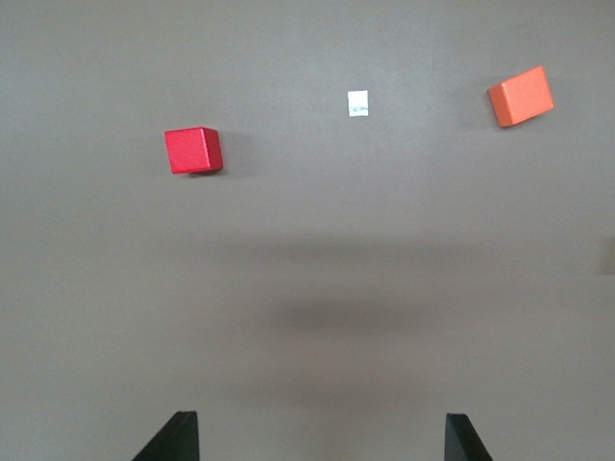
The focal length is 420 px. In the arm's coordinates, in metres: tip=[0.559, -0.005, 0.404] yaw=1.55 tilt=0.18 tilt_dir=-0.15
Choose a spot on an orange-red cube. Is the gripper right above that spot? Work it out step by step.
Orange-red cube: at (520, 96)
Where the gripper would land: (348, 229)
Gap right in the picture ≈ 0.199 m
Gap up in the picture ≈ 0.159 m
Picture right, in the arm's axes = (cos(yaw), sin(yaw)) = (cos(1.55), sin(1.55)) = (0.021, 1.000)
Picture up, in the arm's axes = (-sin(yaw), cos(yaw)) = (-1.000, 0.021)
Move = gap right · picture right + gap up · picture up = 0.199 · (0.021, 1.000) + 0.159 · (-1.000, 0.021) = (-0.155, 0.202) m
Target = tip + move = (0.559, -0.005) + (-0.155, 0.202) = (0.404, 0.197) m
Distance to move = √((-0.155)² + 0.202²) = 0.255 m
Lined up (within 0.02 m)? 0.255 ≥ 0.02, so no
